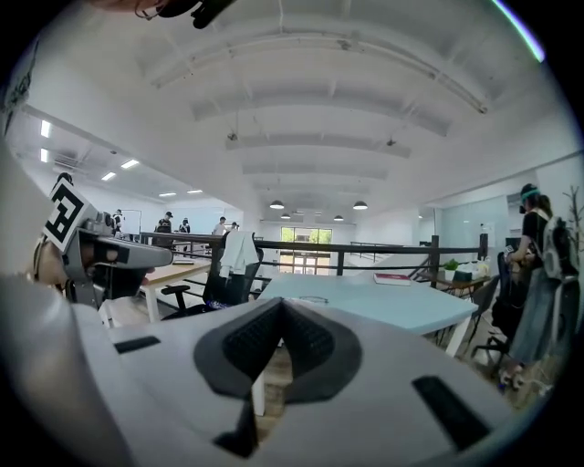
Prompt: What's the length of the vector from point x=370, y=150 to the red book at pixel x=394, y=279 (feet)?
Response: about 13.5 ft

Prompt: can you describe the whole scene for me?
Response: it's a wide fisheye view of a bright, white-walled indoor space with a beamed ceiling and hanging lamps. a gripper with dark fingers fills the bottom, with a pale blue table, office chairs and a dark railing beyond it. a person with a backpack stands on the right, and a few more people are in the background on the left.

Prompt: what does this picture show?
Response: a fisheye view over a gripper into a big white workspace with tables, office chairs, a dark railing and several people around.

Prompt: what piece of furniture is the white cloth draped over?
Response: a black office chair

